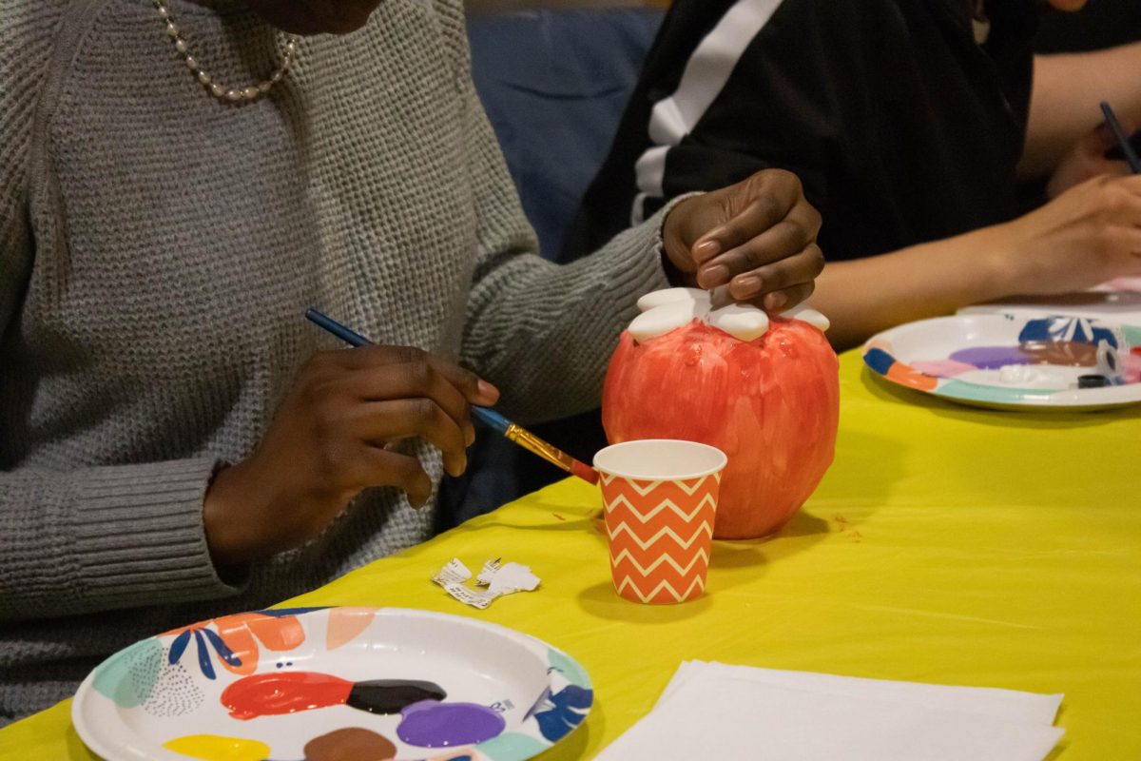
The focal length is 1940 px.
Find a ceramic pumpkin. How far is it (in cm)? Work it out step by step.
Location: (730, 399)
Edges: (637, 319), (821, 476)
Size in the image = sqrt((821 - 637)^2 + (476 - 319)^2) = 242 px
Actual size ≈ 13.0 cm
Distance = focal length * actual size / size in the image = 1940 * 13.0 / 242 = 104.2 cm
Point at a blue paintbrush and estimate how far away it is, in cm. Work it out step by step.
Location: (475, 411)
Edges: (307, 310), (597, 481)
Size in the image = sqrt((597 - 307)^2 + (481 - 310)^2) = 337 px
Actual size ≈ 18.9 cm
Distance = focal length * actual size / size in the image = 1940 * 18.9 / 337 = 108.8 cm
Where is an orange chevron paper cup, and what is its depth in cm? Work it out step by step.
Location: (660, 516)
Edges: (658, 602), (661, 439)
Size in the image = sqrt((661 - 658)^2 + (602 - 439)^2) = 163 px
Actual size ≈ 8.2 cm
Distance = focal length * actual size / size in the image = 1940 * 8.2 / 163 = 97.6 cm
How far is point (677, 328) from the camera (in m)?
1.055
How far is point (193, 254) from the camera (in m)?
1.148
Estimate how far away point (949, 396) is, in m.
1.267
